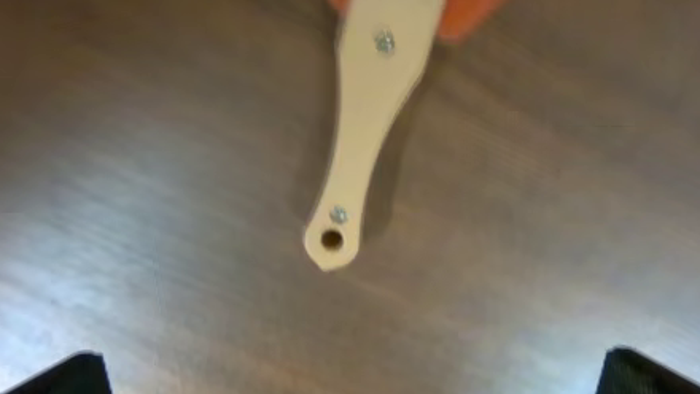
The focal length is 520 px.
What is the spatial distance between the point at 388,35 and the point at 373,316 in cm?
14.1

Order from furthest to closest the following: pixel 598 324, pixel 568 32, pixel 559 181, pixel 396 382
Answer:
1. pixel 396 382
2. pixel 598 324
3. pixel 559 181
4. pixel 568 32

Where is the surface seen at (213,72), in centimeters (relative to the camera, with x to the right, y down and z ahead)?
(-6.1, -5.6, 23.2)

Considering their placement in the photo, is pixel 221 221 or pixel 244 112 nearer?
pixel 244 112

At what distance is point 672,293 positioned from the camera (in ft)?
0.772

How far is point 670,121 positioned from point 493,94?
7.3 cm

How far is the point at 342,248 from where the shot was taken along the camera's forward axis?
236 millimetres

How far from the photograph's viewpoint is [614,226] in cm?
22.8

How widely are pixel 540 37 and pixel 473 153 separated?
0.054 m

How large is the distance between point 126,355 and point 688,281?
29.9cm

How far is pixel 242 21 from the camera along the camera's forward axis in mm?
221

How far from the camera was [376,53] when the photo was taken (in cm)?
20.0

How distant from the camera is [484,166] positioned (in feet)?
0.746

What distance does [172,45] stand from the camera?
0.755 ft

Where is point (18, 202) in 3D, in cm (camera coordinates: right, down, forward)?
(-17.6, 0.3, 27.5)

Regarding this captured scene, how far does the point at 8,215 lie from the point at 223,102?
0.144 m

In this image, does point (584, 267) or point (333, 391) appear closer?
point (584, 267)

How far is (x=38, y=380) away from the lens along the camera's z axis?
7.9 centimetres

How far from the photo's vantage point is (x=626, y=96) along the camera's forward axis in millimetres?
207

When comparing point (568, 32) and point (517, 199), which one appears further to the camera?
point (517, 199)

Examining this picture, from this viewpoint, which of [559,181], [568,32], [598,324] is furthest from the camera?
[598,324]

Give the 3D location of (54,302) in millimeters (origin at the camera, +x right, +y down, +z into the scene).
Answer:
(-169, 61, 297)

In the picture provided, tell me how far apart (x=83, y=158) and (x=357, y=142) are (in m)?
0.143
